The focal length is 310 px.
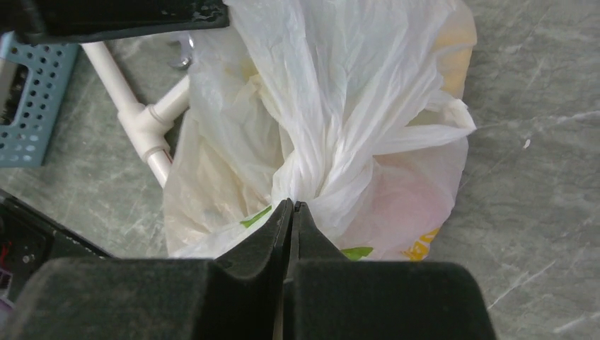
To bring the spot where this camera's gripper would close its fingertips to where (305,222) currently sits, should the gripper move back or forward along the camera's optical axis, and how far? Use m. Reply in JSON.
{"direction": "back", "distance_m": 0.037}

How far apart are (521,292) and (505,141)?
12.9cm

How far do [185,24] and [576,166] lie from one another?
1.008 ft

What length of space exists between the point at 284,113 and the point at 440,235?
202 mm

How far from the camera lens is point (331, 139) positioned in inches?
6.04

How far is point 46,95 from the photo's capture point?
406mm

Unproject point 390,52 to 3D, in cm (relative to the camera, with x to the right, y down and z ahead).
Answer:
(4.3, -5.9, 15.6)

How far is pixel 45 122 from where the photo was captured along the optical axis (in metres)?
0.413

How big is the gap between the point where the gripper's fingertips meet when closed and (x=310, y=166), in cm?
2.2

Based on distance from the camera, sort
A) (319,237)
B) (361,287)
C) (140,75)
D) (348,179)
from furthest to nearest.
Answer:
(140,75) > (348,179) > (319,237) > (361,287)

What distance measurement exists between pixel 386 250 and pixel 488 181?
0.132 m

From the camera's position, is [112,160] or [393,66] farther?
[112,160]

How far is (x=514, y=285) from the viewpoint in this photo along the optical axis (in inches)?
10.21

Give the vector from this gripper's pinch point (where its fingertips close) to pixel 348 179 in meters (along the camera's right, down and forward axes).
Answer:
(0.027, -0.013, 0.007)

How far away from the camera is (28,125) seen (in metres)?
0.396

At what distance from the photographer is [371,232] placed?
0.199 metres

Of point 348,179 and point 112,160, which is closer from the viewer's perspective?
point 348,179

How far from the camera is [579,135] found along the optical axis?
25.0cm

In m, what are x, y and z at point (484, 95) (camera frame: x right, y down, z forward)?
(0.159, -0.065, 0.271)

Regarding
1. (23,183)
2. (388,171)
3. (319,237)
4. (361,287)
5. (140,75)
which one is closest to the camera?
(361,287)

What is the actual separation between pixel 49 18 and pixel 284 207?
11.8 centimetres

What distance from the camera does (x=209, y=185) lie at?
23.3cm

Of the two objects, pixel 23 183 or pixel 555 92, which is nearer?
pixel 555 92

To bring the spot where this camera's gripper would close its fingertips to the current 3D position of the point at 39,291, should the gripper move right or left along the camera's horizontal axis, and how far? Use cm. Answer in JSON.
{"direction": "left", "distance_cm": 2.1}

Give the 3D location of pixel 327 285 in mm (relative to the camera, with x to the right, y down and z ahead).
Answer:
(2, 12, 31)

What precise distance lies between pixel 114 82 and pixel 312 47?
1.045ft

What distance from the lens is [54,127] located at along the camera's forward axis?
0.429 metres
